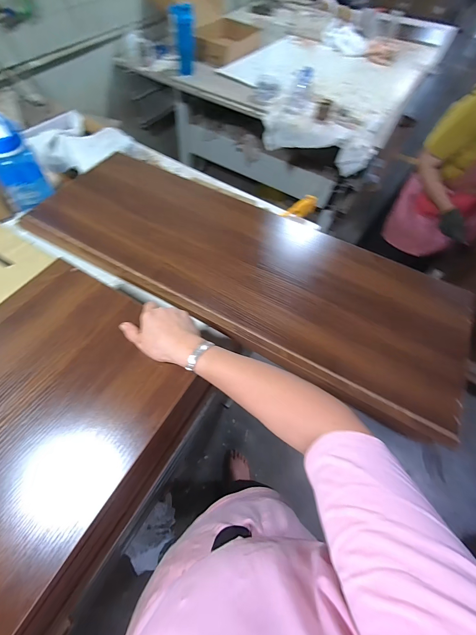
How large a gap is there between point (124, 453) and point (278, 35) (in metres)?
2.330

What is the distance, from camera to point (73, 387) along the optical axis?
0.397m

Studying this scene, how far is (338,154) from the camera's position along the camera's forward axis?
1156mm

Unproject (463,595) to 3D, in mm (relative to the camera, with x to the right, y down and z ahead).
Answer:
(119, 147, 155)

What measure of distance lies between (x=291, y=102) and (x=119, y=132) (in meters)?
0.797

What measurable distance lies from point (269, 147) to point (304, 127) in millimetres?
162

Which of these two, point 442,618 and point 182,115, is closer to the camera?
point 442,618

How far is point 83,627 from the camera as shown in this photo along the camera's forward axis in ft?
2.078

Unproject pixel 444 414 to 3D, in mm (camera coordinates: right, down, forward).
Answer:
(352, 166, 494)

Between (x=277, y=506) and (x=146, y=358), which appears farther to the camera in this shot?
(x=277, y=506)

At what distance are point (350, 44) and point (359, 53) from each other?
0.085 metres

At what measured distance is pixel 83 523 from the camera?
32.2 cm

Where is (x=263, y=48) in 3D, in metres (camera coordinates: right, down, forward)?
(0.137, -1.536, 1.535)

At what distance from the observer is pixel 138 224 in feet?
2.095

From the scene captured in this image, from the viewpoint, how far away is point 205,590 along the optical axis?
0.240m

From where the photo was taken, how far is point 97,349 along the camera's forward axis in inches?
16.84

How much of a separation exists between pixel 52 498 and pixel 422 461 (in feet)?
5.120

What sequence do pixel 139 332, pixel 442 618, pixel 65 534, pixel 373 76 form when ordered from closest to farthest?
pixel 442 618
pixel 65 534
pixel 139 332
pixel 373 76

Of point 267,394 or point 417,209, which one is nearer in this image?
point 267,394

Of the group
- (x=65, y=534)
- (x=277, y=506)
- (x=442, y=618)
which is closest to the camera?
(x=442, y=618)

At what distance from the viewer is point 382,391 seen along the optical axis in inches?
19.87

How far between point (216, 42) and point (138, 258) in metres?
1.483

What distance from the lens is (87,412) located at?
0.380 metres
